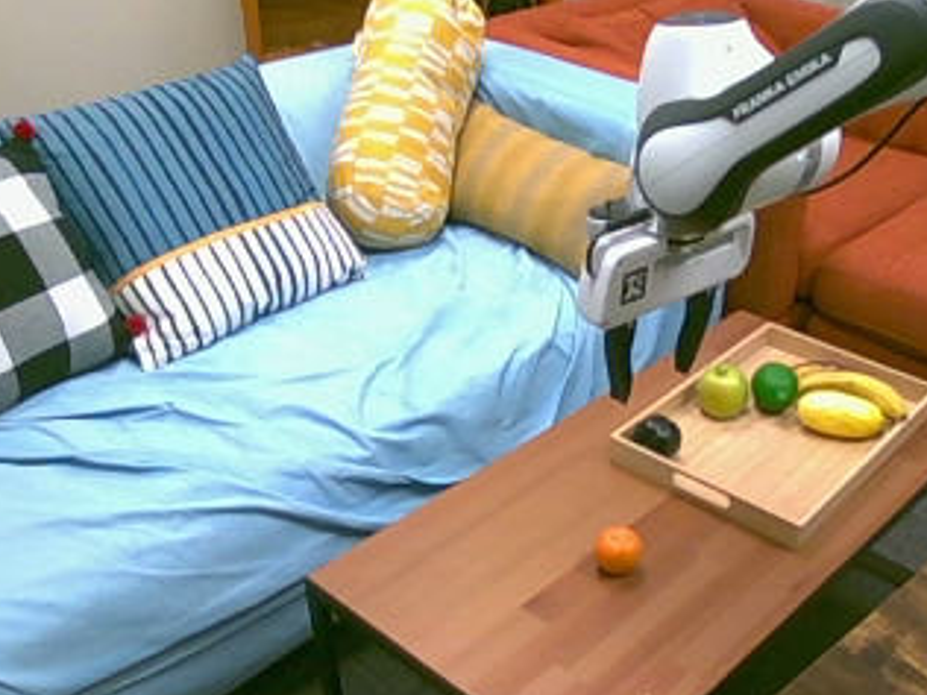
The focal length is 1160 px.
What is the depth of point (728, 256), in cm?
110.0
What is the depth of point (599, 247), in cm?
99.0
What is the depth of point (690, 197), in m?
0.86
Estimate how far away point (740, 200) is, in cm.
85.9
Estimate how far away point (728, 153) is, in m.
0.83
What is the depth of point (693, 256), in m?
1.06
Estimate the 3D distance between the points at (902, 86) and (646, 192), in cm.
20.5
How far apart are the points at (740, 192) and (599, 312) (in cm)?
20.3
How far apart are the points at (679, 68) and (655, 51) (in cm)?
2.6
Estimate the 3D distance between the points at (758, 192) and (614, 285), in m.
0.17
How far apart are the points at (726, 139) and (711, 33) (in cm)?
14.0
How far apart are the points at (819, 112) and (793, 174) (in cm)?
12.2
